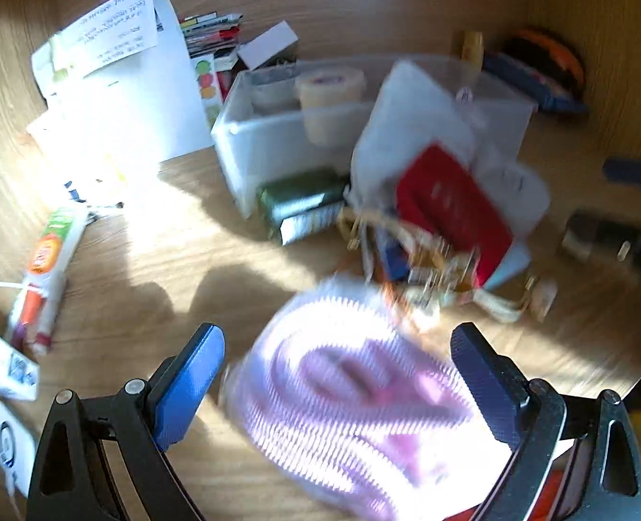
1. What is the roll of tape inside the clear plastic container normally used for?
It is used for sticking or sealing things together.
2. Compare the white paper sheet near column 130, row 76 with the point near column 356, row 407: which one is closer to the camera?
the point near column 356, row 407
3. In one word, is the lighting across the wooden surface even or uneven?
Uneven
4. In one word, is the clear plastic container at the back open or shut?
Open
